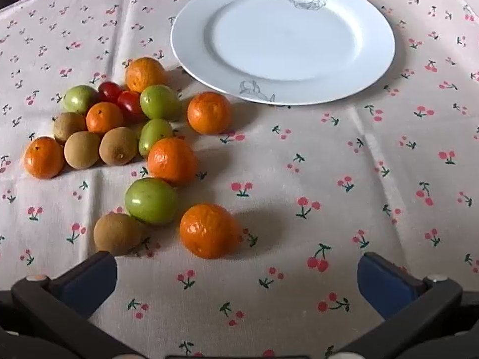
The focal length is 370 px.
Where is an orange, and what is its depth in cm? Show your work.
Position in the image: (207, 229)
Endpoints: (179, 231), (239, 231)
Span in the image = 239 - 179 = 60 px
Real span: about 3.4 cm
Distance from the camera = focal length * real span / span in the image = 370 * 3.4 / 60 = 21.0 cm
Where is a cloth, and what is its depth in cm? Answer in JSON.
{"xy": [478, 164], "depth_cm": 23.7}
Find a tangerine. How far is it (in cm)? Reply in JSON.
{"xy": [44, 158], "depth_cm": 24.7}
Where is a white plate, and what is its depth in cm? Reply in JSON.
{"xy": [281, 39], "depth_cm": 32.6}
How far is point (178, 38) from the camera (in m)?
0.318
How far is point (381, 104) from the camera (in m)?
0.280
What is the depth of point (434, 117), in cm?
26.3
